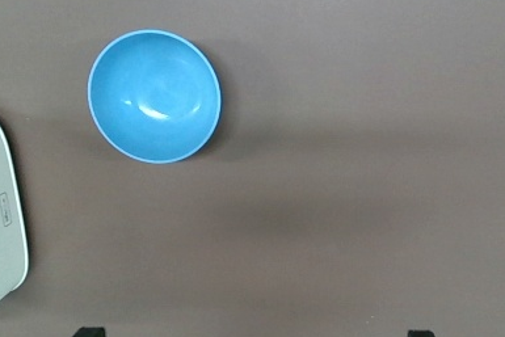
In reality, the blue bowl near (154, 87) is 135 millimetres wide.
